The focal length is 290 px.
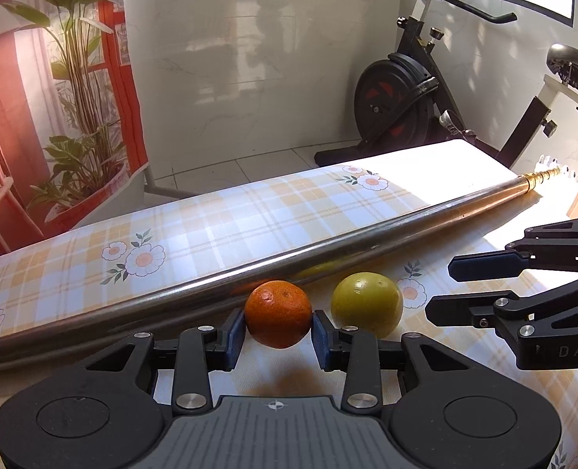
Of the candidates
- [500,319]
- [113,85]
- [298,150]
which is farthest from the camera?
[298,150]

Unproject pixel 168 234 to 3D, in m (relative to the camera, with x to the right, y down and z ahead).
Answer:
(-0.115, -0.001, 0.263)

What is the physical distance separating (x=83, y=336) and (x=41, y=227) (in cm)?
68.1

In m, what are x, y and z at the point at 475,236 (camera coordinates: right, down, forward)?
(0.208, -0.001, 0.277)

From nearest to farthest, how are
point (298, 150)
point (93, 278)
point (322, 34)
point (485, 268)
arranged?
point (485, 268), point (93, 278), point (322, 34), point (298, 150)

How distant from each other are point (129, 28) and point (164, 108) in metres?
0.385

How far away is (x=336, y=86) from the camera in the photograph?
130.3cm

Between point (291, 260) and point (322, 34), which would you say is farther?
point (322, 34)

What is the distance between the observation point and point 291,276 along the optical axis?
20.5cm

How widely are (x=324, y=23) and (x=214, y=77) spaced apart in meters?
0.568

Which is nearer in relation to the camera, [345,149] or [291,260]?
[291,260]

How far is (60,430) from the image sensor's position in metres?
0.036

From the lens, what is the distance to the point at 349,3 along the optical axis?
1.017 meters

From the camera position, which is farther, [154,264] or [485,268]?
[154,264]

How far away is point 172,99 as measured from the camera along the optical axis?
1013 mm

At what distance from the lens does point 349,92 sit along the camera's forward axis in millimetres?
1347

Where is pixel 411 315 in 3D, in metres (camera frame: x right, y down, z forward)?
(0.096, 0.062, 0.205)

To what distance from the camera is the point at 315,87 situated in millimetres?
1268

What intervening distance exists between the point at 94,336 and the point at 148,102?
3.582ft

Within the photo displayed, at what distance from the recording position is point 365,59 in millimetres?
1247

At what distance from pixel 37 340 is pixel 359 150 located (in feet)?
4.475

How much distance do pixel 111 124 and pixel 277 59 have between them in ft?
2.492

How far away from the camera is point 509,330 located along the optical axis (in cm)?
9.4
